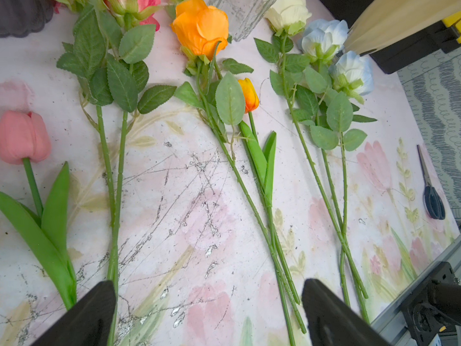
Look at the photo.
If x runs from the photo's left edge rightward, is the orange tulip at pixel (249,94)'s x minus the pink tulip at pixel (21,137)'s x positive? yes
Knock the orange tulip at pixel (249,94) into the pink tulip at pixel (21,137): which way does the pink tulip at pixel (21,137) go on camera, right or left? left
